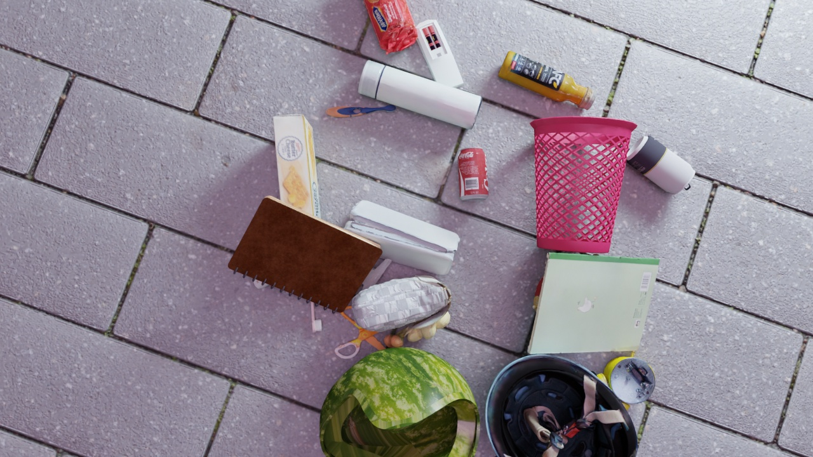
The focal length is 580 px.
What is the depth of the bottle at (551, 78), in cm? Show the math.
Edges: (502, 63), (593, 102)
True span across the view ~ 19.0 cm
Span in the image = sqrt((593 - 502)**2 + (102 - 63)**2) = 99 px
Distance = focal length * true span / span in the image = 580 * 19.0 / 99 = 111.3 cm
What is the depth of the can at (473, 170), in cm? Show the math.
Edges: (471, 147), (474, 199)
True span across the view ~ 9.7 cm
Span in the image = sqrt((474 - 471)**2 + (199 - 147)**2) = 52 px
Distance = focal length * true span / span in the image = 580 * 9.7 / 52 = 108.2 cm
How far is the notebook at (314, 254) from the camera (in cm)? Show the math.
Edges: (244, 232), (361, 285)
True span across the view ~ 22.6 cm
Span in the image = sqrt((361 - 244)**2 + (285 - 232)**2) = 128 px
Distance = focal length * true span / span in the image = 580 * 22.6 / 128 = 102.4 cm
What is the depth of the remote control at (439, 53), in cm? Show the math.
Edges: (426, 20), (455, 87)
True span across the view ~ 14.3 cm
Span in the image = sqrt((455 - 426)**2 + (87 - 20)**2) = 73 px
Distance = focal length * true span / span in the image = 580 * 14.3 / 73 = 113.6 cm
